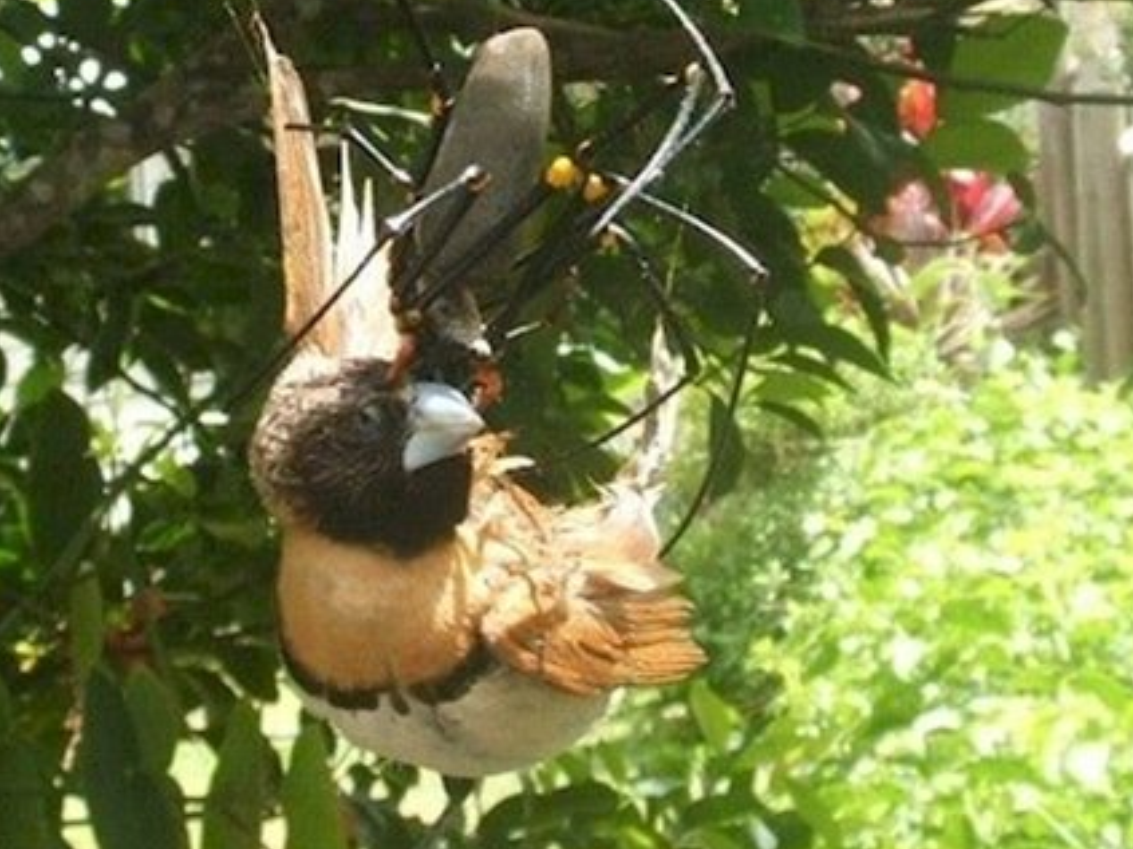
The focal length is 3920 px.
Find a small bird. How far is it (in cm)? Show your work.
Position in the image: (437, 507)
Edges: (271, 57), (529, 764)
Apparent size = √((529 - 271)² + (764 - 57)²) = 753 px
True size ≈ 11.8 cm
Distance from the camera = focal length · true size / apparent size = 3920 · 11.8 / 753 = 61.4 cm
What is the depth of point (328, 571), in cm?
60.6
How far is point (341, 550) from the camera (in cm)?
60.5
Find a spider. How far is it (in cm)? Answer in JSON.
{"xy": [526, 188], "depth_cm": 62.1}
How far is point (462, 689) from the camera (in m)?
0.609
